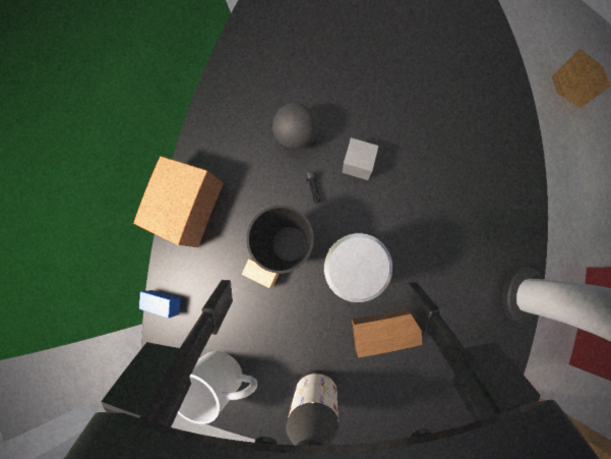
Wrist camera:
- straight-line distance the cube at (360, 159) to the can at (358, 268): 164 millimetres
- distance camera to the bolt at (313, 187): 372 millimetres
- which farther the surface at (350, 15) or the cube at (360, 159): The surface at (350, 15)
